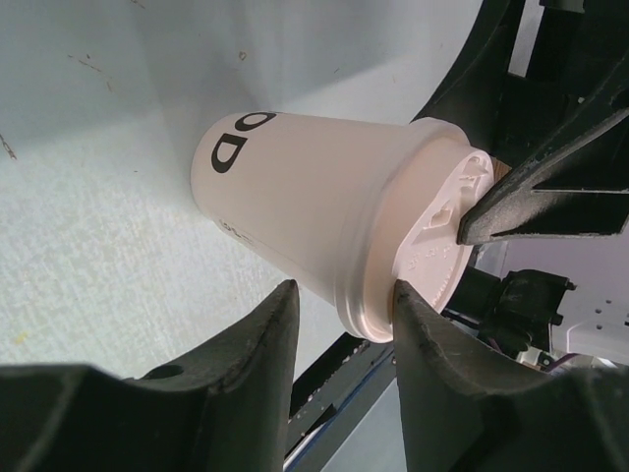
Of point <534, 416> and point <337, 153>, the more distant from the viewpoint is point <337, 153>.
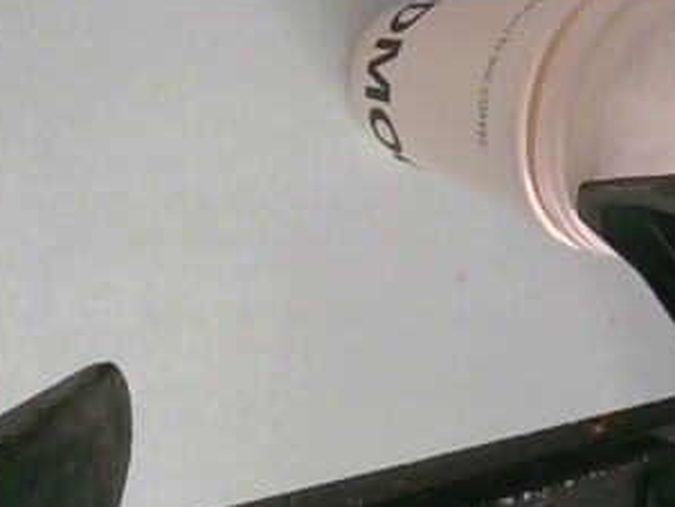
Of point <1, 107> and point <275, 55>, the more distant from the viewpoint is point <275, 55>.
